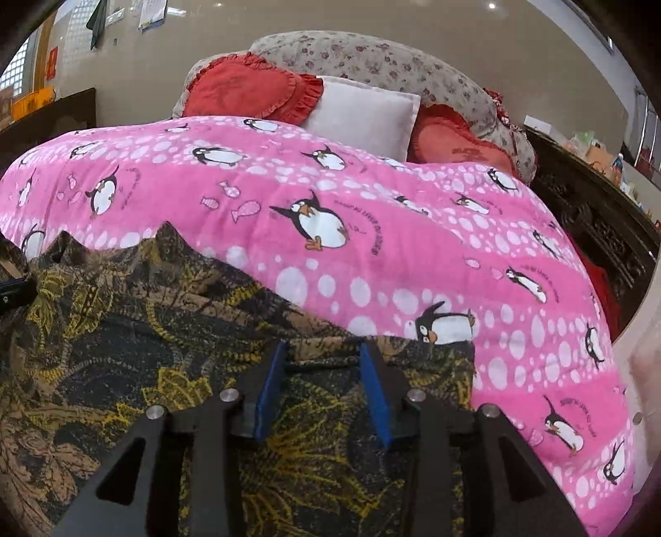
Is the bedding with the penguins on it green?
No, the penguin bedding is pink.
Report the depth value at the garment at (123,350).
9.1 centimetres
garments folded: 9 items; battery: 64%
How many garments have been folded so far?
9 items
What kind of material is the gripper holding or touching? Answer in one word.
Fabric
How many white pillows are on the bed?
One white pillow
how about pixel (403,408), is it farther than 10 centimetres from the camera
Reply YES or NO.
NO
